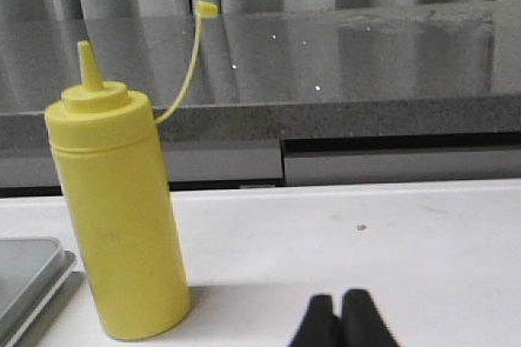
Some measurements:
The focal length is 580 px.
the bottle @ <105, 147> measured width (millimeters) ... 57
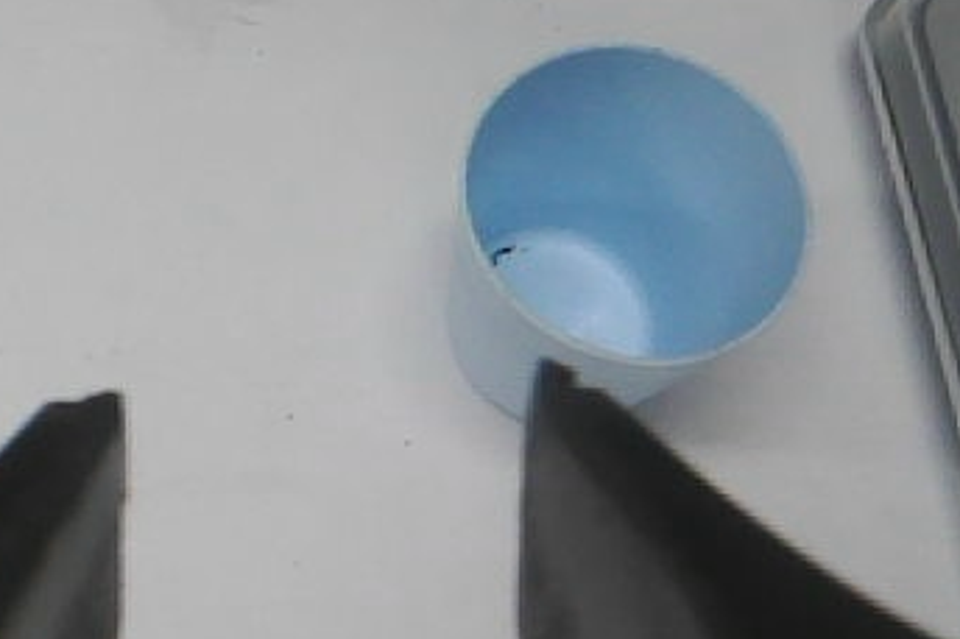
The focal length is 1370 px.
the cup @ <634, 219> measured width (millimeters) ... 77
